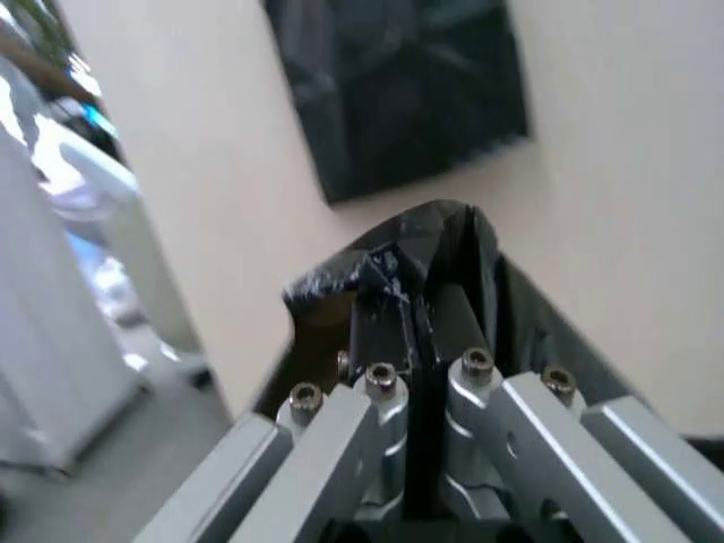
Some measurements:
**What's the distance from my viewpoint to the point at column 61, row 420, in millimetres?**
Roughly 1051 mm.

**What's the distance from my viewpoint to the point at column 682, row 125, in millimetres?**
Roughly 373 mm.

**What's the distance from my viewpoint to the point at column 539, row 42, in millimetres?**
Roughly 397 mm.

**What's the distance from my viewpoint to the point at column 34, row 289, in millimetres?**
Roughly 1072 mm.

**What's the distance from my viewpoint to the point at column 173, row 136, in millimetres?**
Roughly 637 mm.

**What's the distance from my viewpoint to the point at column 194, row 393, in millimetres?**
Roughly 1228 mm.

